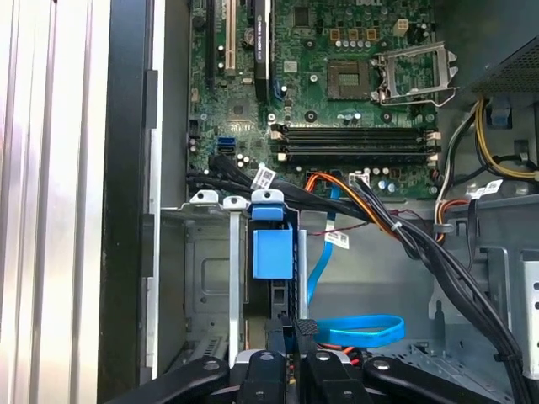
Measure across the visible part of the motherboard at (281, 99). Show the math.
True size ≈ 23.1 cm
Opposite edges: (190, 99), (427, 99)
Size in pixels = 427 - 190 = 237 px
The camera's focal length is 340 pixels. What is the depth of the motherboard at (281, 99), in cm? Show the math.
Depth = focal length · true size / size in pixels = 340 · 23.1 / 237 = 33.1 cm
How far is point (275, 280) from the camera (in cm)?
18.3
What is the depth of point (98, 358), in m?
0.16
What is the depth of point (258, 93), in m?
0.29
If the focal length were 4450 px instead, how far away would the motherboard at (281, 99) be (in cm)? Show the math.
Depth = focal length · true size / size in pixels = 4450 · 23.1 / 237 = 433.7 cm
